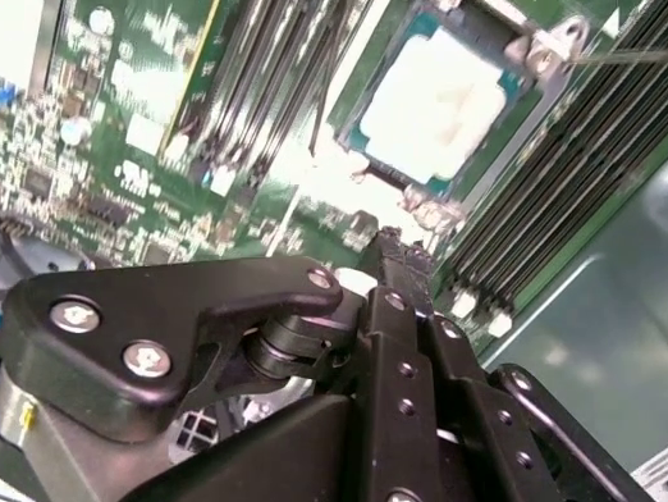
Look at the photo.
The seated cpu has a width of 4.3 cm.
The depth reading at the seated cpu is 18.6 cm.
